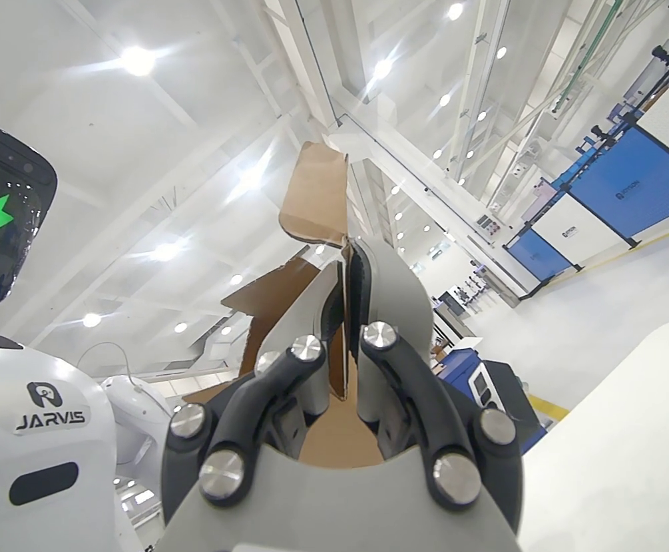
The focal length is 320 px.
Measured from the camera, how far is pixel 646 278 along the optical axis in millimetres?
2831

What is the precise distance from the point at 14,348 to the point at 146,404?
237 millimetres

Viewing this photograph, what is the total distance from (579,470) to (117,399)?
73.4 cm

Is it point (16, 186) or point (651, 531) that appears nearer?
point (651, 531)

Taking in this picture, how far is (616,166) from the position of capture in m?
3.27

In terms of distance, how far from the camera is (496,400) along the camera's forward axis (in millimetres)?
265

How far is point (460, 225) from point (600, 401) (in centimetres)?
421.9

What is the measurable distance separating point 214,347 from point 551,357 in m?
5.33

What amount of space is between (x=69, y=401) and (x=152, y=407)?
0.23 meters

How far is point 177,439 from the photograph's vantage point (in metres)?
0.07

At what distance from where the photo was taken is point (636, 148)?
2956 mm

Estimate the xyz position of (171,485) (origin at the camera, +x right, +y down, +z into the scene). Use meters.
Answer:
(-0.033, 0.043, 0.065)

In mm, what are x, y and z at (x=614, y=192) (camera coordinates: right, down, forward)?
(3296, -971, 3536)

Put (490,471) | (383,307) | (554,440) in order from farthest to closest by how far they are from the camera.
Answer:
1. (554,440)
2. (383,307)
3. (490,471)

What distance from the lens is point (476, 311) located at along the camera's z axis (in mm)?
5868

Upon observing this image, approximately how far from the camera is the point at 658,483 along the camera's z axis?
0.36 meters

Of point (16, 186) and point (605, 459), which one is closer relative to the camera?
point (16, 186)

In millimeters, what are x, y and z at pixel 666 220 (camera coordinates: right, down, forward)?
(3881, -635, 3450)

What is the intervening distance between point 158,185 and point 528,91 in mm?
6332

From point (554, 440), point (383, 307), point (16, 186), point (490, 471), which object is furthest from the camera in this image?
point (554, 440)

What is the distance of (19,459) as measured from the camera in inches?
9.69

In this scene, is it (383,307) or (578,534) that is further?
(578,534)

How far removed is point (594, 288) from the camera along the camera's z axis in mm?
3709
